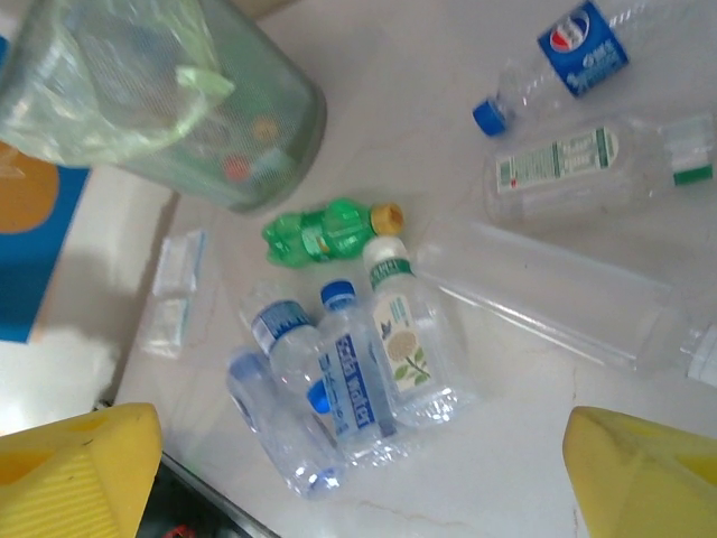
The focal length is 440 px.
Input: Tracing a straight line with your finger from the blue cap at column 489, row 117 toward the green bottle at column 334, row 232, do you move right or left?
Output: Left
Input: To close the horizontal gap between the blue cap at column 489, row 117 and the gripper by moving only the gripper, should it be shifted left or right?
Output: Right
